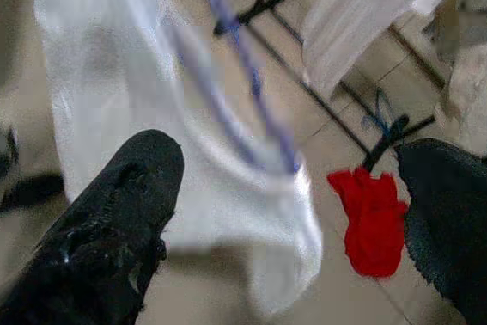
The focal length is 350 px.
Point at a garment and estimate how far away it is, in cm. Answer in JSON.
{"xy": [374, 238], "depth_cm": 99.9}
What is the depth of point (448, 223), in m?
0.077
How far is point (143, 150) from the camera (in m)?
0.085
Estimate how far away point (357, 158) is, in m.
1.141
